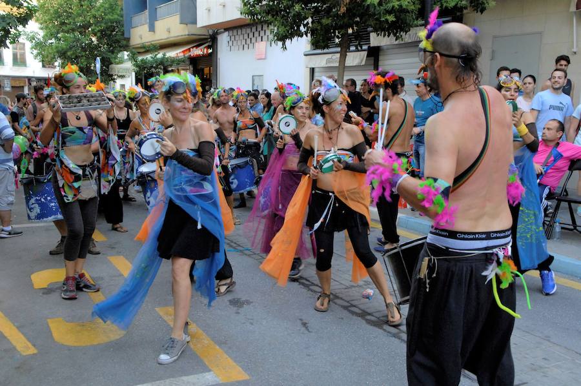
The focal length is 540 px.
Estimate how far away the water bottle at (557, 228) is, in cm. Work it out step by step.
Edge pixels: (558, 218), (556, 239)
Physical size ≈ 26.2 cm
Apparent size = √((558 - 556)² + (239 - 218)²) = 21 px
Distance from the camera = focal length × physical size / apparent size = 540 × 26.2 / 21 = 673.7 cm
